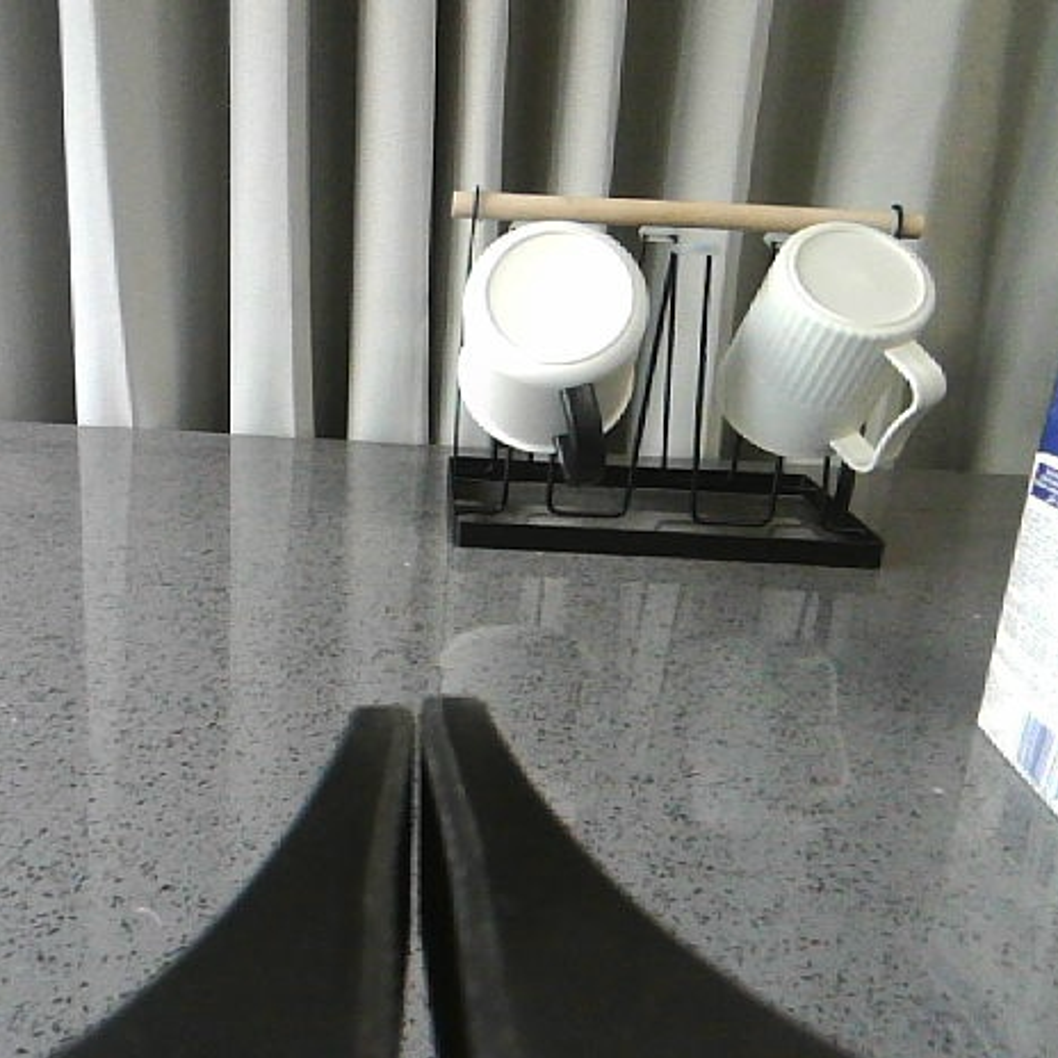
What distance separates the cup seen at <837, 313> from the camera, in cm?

51.7 centimetres.

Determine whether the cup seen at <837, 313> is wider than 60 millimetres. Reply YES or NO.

YES.

